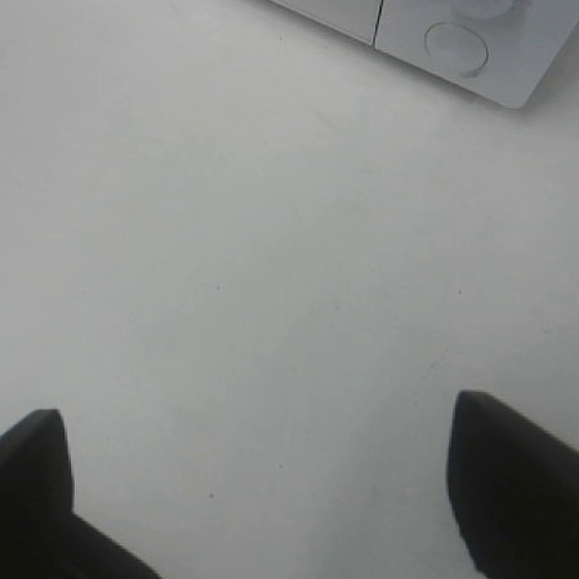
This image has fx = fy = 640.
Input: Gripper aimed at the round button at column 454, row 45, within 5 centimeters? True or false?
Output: False
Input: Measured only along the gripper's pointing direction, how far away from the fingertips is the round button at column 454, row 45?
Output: 26.2 centimeters
